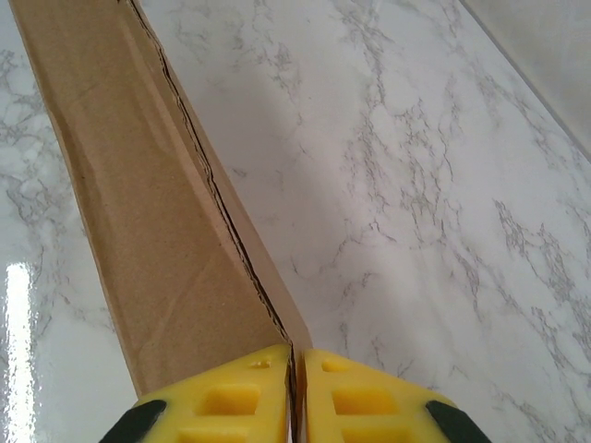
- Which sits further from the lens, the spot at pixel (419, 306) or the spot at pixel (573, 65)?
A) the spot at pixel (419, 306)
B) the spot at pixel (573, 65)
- B
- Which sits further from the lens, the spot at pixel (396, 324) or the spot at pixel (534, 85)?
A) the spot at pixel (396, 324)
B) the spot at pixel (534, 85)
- B
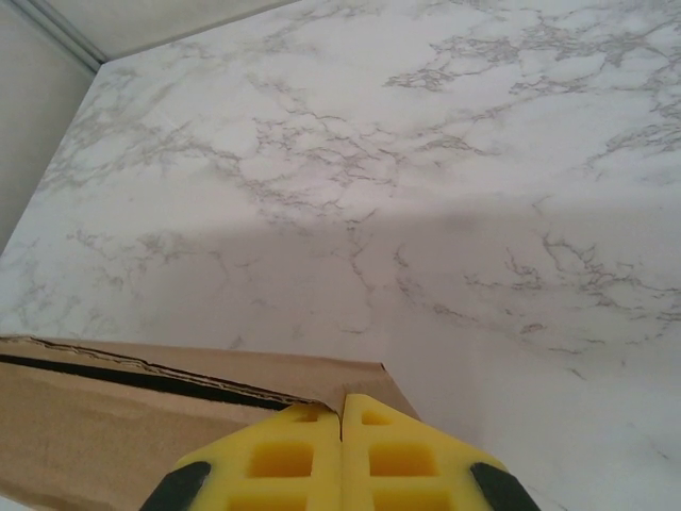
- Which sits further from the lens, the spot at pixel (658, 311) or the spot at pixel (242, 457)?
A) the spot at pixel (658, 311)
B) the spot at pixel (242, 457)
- A
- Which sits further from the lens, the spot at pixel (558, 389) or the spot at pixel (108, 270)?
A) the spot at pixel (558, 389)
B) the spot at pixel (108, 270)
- B
